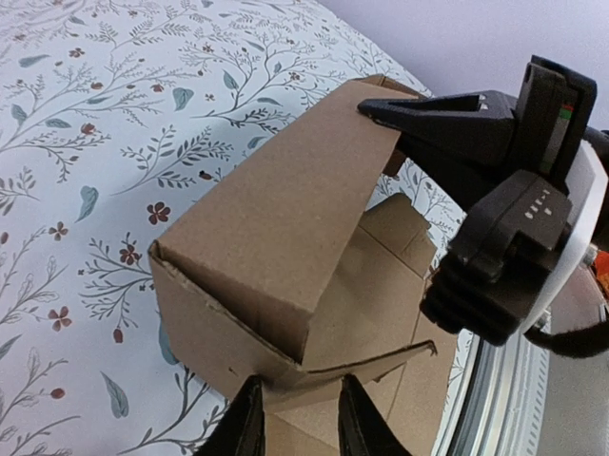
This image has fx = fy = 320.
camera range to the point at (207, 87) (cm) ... 28.1
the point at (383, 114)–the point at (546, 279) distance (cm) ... 10.7
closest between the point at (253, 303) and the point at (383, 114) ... point at (253, 303)
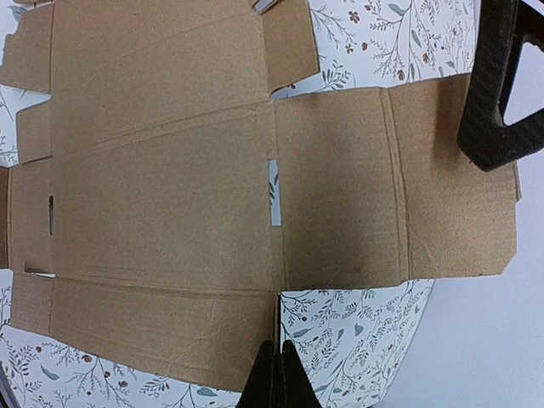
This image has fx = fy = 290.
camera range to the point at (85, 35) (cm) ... 15.0
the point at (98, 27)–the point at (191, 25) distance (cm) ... 8.0
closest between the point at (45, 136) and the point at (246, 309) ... point at (246, 309)
